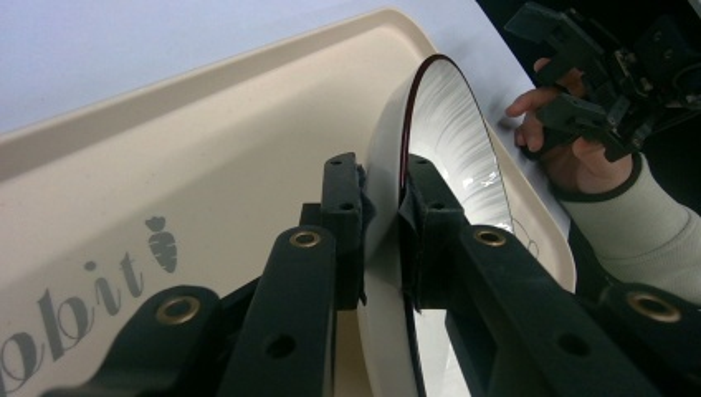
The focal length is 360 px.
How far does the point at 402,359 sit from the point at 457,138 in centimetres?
13.4

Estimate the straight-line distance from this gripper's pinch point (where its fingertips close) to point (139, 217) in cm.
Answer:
8.1

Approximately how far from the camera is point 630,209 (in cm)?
32.8

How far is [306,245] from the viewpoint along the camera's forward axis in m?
0.07

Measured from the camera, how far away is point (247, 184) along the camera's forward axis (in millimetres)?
155

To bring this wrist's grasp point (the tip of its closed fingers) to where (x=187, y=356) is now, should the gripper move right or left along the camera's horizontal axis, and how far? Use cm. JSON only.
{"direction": "left", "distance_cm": 2.7}

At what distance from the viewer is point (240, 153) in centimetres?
15.9

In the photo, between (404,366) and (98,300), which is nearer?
(404,366)

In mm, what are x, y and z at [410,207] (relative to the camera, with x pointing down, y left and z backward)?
(2, -15, -92)

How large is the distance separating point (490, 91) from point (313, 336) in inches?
14.70

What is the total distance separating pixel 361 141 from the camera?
0.699 feet

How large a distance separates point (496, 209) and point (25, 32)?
221 mm

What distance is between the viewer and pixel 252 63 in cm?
17.1

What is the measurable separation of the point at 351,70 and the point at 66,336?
0.20 meters

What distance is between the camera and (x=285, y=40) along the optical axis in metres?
0.18

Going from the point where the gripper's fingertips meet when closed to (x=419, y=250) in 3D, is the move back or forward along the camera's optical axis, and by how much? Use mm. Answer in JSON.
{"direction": "back", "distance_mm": 26}

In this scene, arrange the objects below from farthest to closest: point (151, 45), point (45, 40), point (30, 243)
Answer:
point (151, 45) → point (45, 40) → point (30, 243)

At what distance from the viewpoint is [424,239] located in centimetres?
8.1

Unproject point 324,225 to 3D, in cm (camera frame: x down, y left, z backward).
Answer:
(0.6, 0.6, -8.3)

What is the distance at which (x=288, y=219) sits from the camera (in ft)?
0.53

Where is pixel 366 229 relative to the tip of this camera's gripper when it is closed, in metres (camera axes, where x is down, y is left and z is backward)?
(0.013, 0.001, 0.012)

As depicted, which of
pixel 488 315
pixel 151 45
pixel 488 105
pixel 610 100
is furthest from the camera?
pixel 488 105

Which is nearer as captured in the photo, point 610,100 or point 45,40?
point 45,40

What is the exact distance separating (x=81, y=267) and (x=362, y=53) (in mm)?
204

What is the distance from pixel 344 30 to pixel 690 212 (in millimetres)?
367

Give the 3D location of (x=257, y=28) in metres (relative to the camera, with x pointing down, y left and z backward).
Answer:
(-0.093, 0.051, -0.195)

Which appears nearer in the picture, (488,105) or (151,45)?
(151,45)
